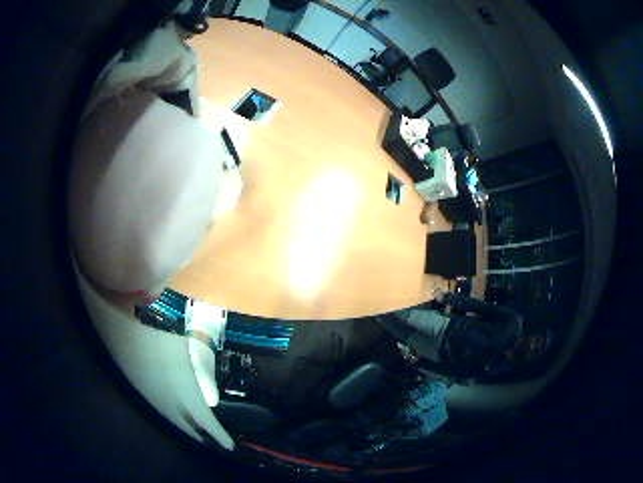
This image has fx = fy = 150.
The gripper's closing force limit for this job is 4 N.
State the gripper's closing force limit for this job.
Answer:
4 N
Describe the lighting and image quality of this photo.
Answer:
The fisheye image is somewhat blurry, with dark edges and a bright glare on the table.
Give me the depth of point (288, 256). Round it. Use a full sentence.
Answer:
Looking through the camera, point (288, 256) is about 45 cm away.
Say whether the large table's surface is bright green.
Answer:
No, the table's surface is a light orange wood color.
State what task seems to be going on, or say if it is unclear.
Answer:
Unclear; possibly working at a table
